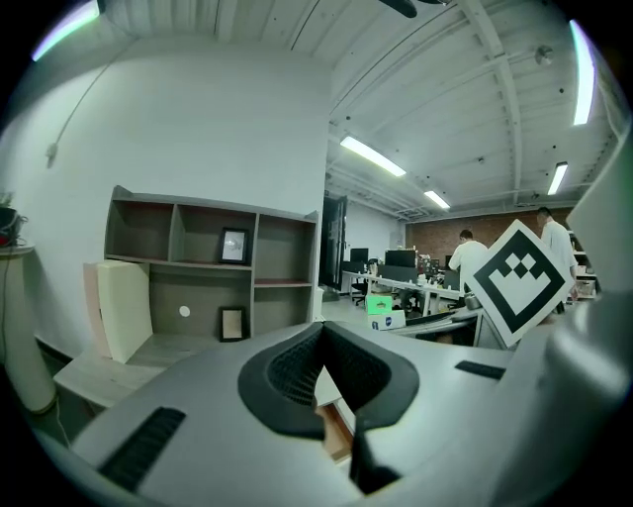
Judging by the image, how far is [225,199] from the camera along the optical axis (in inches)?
20.74

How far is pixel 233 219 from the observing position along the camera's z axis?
55.1 cm

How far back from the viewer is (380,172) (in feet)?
8.231

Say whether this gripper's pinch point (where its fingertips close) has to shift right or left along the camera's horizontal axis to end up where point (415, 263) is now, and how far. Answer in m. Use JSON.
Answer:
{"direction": "right", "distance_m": 1.443}

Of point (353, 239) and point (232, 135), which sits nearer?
point (232, 135)

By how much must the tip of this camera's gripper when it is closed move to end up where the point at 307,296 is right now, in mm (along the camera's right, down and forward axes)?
(-62, 137, 536)

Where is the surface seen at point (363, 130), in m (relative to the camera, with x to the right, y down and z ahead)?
(0.570, -1.593, 1.569)

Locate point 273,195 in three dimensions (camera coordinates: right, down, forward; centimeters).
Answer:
(-20.3, -25.7, 62.3)

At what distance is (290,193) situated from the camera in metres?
0.660

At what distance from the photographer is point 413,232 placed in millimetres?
4442

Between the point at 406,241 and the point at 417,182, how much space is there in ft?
8.188

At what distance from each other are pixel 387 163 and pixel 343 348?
217.8 cm

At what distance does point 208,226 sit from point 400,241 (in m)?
5.056

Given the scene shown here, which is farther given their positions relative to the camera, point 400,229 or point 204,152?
point 400,229

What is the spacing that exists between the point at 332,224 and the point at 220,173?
3.112 m

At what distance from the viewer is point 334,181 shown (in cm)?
298.8

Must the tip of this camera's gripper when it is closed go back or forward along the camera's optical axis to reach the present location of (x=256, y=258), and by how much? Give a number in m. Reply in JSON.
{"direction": "forward", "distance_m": 0.492}

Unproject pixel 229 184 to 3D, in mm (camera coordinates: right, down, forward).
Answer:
(-368, -284, 532)

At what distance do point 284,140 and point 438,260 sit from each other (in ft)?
8.181

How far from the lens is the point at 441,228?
3784 millimetres

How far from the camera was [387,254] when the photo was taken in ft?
8.206

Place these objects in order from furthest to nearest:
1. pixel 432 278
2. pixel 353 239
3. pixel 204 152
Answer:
pixel 353 239 → pixel 432 278 → pixel 204 152

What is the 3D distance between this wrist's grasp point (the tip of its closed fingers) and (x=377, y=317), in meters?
0.070

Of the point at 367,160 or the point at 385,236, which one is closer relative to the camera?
the point at 367,160

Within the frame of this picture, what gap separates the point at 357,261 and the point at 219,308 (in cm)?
285.1

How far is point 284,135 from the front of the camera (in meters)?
0.627

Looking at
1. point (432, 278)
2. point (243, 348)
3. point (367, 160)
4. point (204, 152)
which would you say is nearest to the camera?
point (243, 348)
